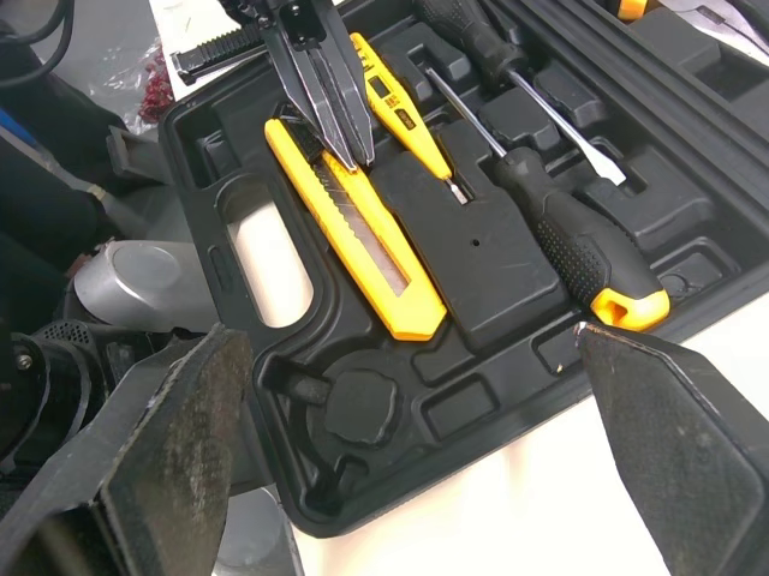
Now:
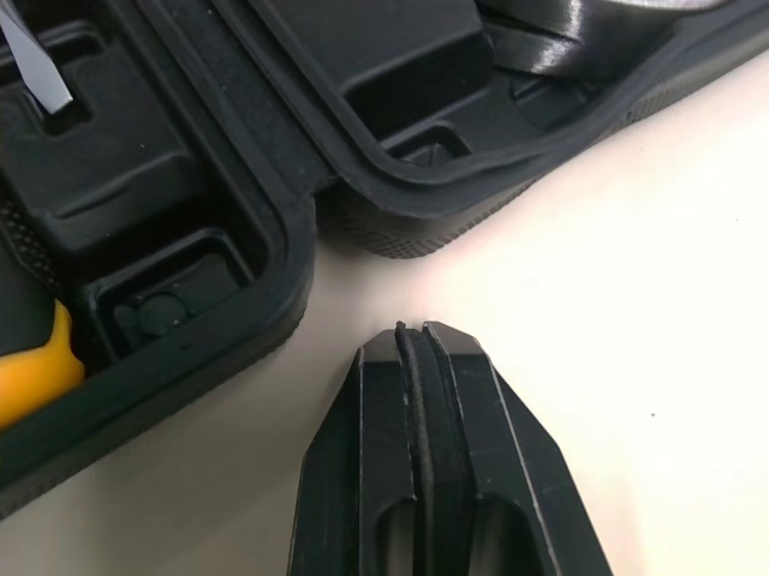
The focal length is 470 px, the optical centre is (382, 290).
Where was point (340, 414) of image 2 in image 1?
on the gripper
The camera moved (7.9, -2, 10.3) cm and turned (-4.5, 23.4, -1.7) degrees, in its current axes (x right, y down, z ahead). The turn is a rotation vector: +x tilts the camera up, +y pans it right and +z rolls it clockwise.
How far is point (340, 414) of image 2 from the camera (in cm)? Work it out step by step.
Same point in image 1: it moves with the camera, so can't triangulate
Depth by eye ≈ 7.0 cm
